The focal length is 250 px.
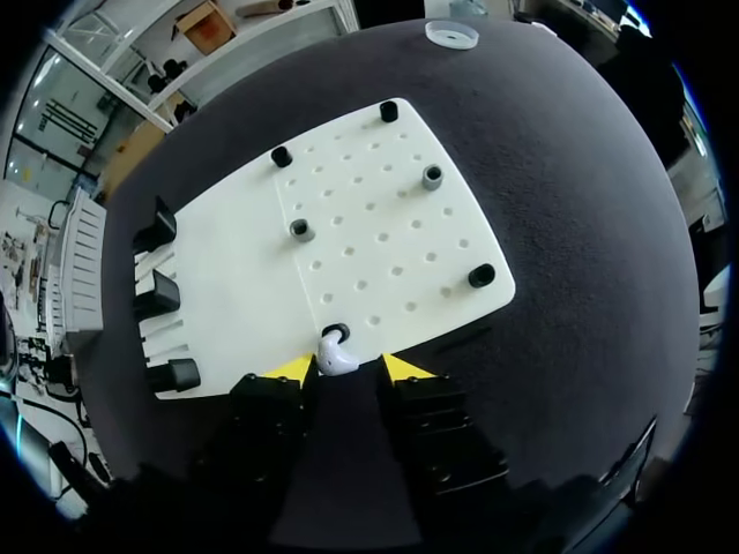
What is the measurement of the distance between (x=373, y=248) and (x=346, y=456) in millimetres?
129

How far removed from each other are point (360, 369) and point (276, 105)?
22.9 cm

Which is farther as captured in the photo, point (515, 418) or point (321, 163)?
point (321, 163)

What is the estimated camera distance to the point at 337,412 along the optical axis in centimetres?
12.5

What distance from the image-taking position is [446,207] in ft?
0.429

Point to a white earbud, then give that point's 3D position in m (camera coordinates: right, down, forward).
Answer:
[335,358], at (-0.009, 0.039, 0.101)

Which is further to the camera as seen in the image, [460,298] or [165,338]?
[165,338]

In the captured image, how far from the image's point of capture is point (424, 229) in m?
0.131

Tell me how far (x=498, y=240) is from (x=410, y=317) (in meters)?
0.069

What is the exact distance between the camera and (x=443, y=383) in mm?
79

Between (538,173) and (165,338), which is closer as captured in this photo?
(538,173)

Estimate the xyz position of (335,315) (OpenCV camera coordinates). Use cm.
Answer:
(-1.1, 2.5, 13.1)

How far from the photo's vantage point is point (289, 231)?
146mm

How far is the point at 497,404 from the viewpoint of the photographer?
0.354 ft

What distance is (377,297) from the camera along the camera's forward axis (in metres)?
0.129

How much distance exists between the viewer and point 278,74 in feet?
0.645

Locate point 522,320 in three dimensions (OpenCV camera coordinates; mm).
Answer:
(96, 29, 114)

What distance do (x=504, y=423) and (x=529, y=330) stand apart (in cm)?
5.8
